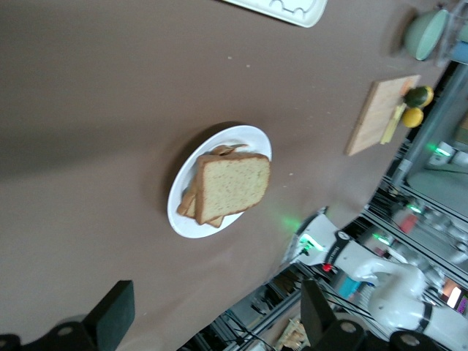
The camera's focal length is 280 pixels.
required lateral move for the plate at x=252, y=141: right
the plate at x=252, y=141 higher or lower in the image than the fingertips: higher
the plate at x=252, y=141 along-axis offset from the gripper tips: 13in
